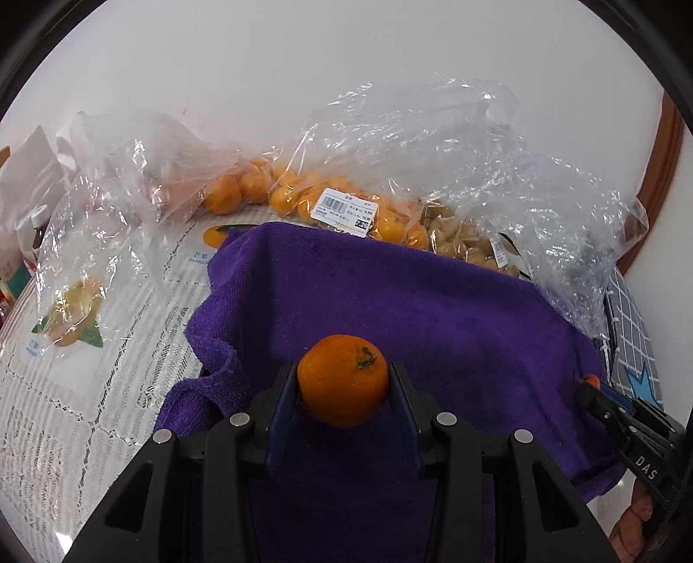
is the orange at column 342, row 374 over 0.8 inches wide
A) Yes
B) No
A) Yes
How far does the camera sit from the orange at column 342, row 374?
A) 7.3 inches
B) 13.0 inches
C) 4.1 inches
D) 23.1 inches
C) 4.1 inches
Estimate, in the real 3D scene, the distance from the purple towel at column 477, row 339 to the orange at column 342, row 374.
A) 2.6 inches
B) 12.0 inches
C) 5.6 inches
C) 5.6 inches
